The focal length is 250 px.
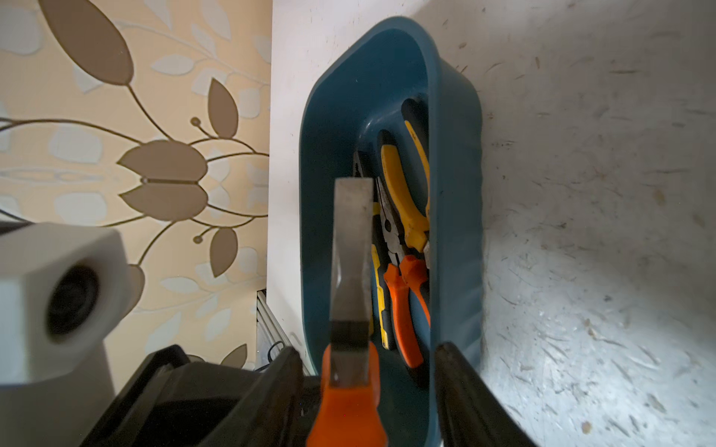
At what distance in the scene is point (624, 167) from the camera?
0.111m

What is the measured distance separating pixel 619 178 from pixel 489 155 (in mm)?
61

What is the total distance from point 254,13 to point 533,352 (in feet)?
2.323

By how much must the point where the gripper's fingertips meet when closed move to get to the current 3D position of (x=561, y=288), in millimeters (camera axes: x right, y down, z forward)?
(99, -17, 37)

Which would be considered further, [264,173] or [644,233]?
[264,173]

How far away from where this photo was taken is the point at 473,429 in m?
0.063

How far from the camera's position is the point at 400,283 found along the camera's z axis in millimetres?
208

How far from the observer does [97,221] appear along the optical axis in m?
0.453

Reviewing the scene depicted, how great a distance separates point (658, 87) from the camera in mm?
102

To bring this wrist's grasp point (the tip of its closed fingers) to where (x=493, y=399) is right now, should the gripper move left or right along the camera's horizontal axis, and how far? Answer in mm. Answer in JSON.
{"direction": "right", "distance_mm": 30}

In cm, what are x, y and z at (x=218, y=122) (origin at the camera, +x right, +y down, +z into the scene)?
(-30.8, -19.5, 53.6)

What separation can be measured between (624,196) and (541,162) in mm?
37

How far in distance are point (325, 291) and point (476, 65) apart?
0.228 m

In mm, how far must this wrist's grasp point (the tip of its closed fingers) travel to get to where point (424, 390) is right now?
135

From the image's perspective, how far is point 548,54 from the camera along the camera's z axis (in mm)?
131

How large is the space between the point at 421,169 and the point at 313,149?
0.108 meters

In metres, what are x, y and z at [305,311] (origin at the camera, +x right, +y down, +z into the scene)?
(-0.059, 0.089, 0.261)

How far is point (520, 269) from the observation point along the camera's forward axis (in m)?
0.147

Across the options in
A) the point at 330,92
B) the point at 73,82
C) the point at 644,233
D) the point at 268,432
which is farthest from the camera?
the point at 73,82

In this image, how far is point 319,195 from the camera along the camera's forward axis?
0.266m

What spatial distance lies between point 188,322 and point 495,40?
0.717 m

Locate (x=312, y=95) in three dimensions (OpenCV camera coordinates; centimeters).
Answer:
(-4.3, -10.0, 21.5)

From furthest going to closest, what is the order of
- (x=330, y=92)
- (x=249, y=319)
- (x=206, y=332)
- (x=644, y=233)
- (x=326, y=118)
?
(x=249, y=319)
(x=206, y=332)
(x=326, y=118)
(x=330, y=92)
(x=644, y=233)

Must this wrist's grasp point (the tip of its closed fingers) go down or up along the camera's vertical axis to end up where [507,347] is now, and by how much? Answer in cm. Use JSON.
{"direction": "down", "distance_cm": 2.3}

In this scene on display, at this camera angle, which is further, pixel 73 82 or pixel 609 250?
pixel 73 82

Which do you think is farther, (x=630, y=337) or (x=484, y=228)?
(x=484, y=228)

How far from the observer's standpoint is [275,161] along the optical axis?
484 millimetres
